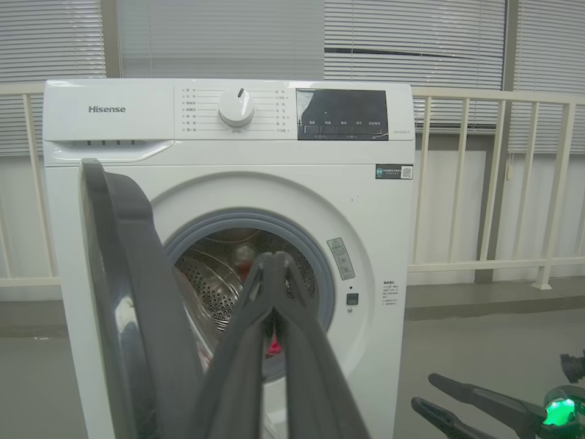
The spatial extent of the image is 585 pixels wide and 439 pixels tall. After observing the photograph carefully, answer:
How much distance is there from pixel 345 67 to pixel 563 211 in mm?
1430

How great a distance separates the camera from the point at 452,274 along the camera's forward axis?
1.805 meters

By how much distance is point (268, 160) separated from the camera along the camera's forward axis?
1.603ft

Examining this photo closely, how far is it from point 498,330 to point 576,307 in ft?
1.939

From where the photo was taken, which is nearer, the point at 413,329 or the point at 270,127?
the point at 270,127

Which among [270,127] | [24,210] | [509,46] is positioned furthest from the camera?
[509,46]

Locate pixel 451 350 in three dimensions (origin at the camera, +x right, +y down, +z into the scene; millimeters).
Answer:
(653, 540, 1219)

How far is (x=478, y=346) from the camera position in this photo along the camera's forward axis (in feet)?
4.091

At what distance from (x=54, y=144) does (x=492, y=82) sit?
186.6 cm

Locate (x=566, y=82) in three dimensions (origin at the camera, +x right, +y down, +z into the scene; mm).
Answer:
(1432, -721, 1599)

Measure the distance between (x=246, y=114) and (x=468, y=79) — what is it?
60.38 inches

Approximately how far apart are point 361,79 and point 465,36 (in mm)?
569

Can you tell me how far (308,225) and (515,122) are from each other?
1.612 meters

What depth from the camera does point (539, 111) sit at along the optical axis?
5.142 ft

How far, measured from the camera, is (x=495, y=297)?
1587mm

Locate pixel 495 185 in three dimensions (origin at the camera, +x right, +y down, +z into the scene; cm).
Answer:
(110.3, -18.2, 166.7)

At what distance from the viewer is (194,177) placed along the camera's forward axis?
0.476 m

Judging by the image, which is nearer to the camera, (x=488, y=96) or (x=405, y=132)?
(x=405, y=132)

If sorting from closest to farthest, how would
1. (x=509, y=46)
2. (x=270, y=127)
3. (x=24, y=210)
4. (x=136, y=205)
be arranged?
(x=136, y=205) < (x=270, y=127) < (x=24, y=210) < (x=509, y=46)

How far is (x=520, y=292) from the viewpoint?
1649mm

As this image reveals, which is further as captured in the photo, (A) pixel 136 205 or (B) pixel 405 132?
(B) pixel 405 132

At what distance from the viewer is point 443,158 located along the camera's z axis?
1.642 meters

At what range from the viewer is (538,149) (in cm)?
159.9
